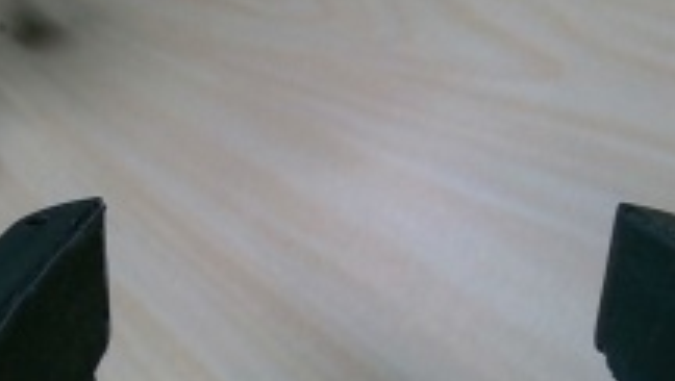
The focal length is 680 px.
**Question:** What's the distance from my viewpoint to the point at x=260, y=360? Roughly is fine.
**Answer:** Approx. 7 inches

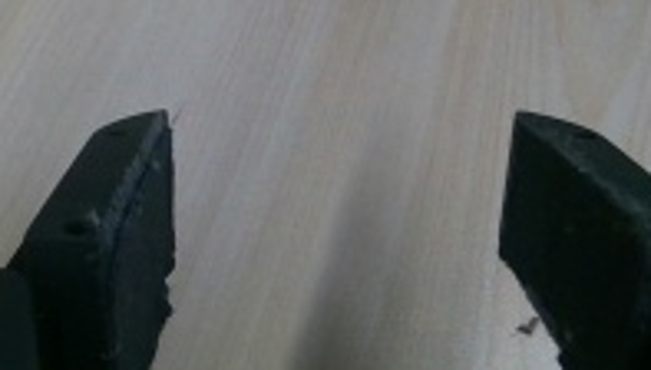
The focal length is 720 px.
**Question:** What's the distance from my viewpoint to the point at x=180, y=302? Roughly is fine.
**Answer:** Approx. 6 inches

